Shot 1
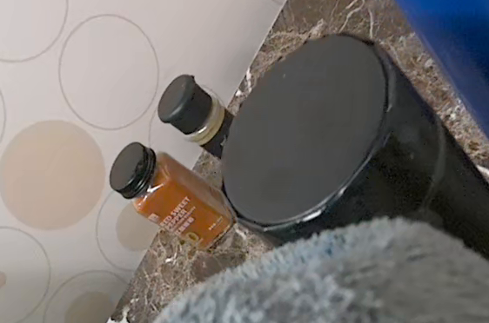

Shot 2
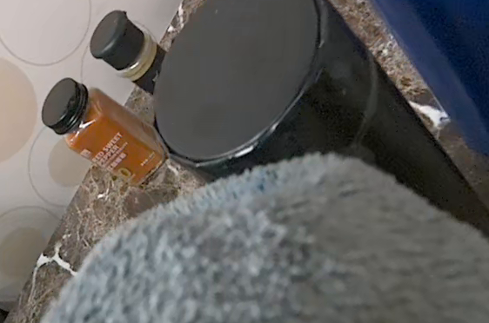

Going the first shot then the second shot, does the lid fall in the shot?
No

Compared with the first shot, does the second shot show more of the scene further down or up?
Down

